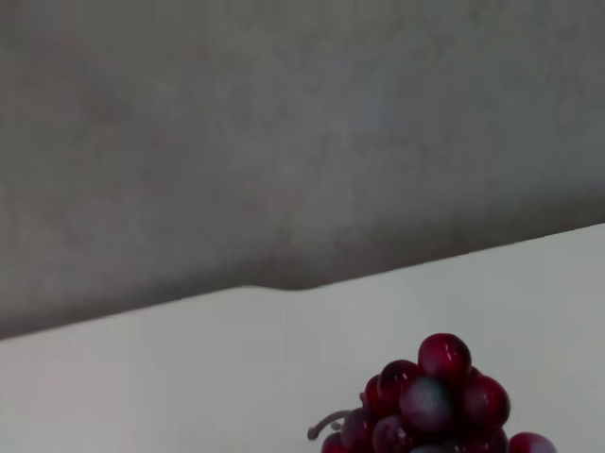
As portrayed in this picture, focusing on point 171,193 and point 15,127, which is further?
point 171,193

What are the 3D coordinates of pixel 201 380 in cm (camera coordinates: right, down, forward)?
(-6.4, 10.4, 39.5)

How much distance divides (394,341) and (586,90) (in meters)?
0.27

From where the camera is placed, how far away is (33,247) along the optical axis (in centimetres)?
43.8

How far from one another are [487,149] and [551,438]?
24.3 centimetres

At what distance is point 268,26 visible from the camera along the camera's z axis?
397mm

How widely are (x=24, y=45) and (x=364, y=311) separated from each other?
0.30 metres

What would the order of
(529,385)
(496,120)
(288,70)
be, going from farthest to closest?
(496,120), (288,70), (529,385)

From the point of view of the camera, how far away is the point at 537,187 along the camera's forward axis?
1.714 ft

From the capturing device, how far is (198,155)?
43.2cm

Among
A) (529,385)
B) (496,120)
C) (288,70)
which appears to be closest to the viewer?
(529,385)

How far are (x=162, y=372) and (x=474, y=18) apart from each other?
342mm

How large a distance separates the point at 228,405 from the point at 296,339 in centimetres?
7.4

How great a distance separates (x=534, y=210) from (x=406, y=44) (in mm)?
213

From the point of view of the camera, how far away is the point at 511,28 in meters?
0.44

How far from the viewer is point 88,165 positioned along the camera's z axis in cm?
41.6

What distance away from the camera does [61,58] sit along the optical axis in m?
0.38

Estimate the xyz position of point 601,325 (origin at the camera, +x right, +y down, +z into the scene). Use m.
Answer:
(0.218, 0.069, 0.415)

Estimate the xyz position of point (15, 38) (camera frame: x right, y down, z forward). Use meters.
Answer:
(-0.176, -0.120, 0.364)

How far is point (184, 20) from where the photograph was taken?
382mm

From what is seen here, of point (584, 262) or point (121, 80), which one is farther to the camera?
point (584, 262)

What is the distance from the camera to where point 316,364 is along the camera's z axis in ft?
1.31
